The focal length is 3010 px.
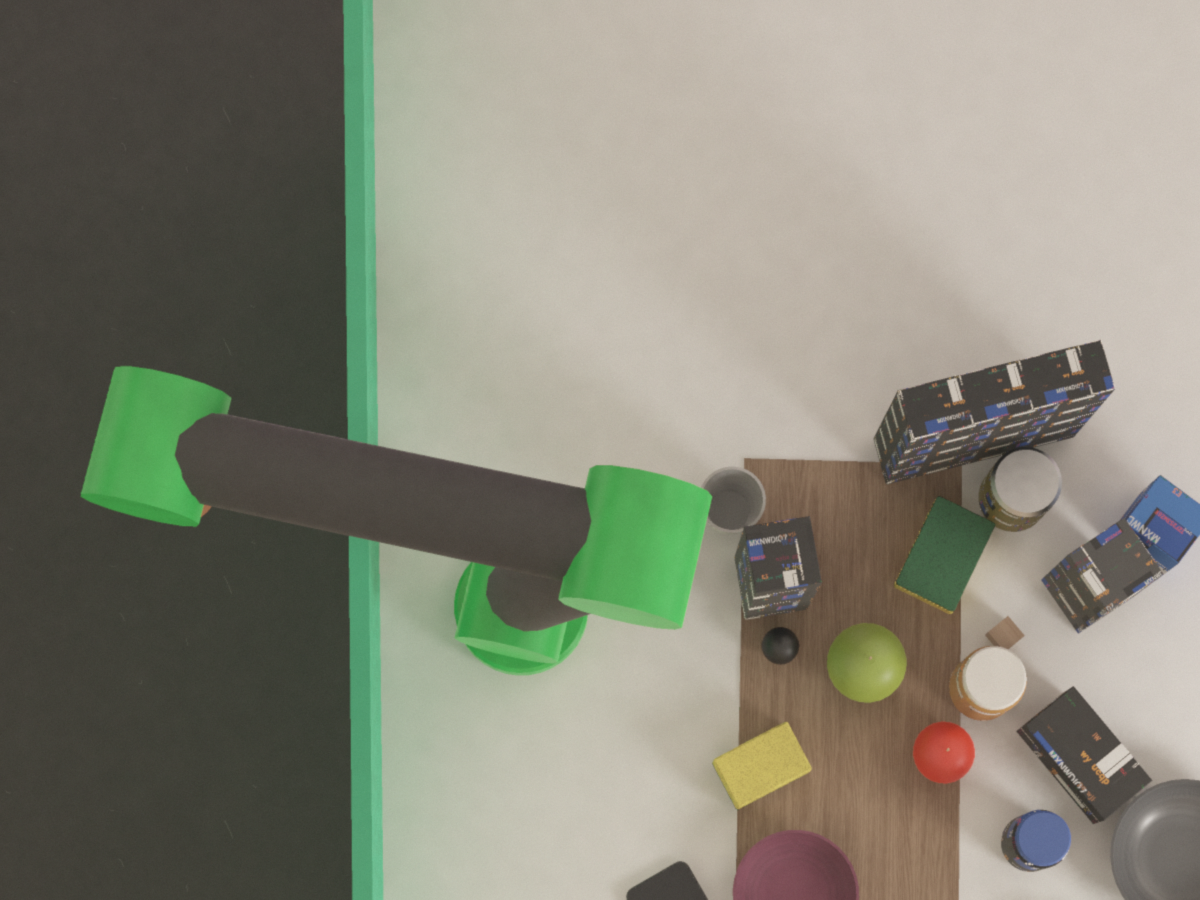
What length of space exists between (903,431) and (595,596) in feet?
1.91

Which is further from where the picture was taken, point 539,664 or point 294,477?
point 539,664

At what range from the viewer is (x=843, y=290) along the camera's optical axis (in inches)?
128.78

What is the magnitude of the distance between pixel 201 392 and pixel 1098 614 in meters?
0.97

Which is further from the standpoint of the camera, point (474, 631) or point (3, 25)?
point (3, 25)

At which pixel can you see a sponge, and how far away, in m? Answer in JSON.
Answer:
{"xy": [944, 555], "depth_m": 3.189}

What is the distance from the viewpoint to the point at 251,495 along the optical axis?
263.4 centimetres

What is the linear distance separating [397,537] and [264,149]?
176.2 cm

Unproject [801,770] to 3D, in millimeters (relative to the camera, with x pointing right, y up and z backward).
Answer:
(210, -334, -3137)

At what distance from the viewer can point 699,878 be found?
10.359ft

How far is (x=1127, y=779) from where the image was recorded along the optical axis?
3104 mm

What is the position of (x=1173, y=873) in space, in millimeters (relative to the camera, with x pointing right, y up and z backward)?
(601, -444, -3156)

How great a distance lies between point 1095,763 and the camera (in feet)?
10.19

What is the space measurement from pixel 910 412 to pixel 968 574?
28.2cm

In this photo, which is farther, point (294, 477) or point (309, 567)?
point (309, 567)

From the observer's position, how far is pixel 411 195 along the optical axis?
10.790 ft

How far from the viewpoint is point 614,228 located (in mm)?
3283

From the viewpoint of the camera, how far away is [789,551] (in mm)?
3001
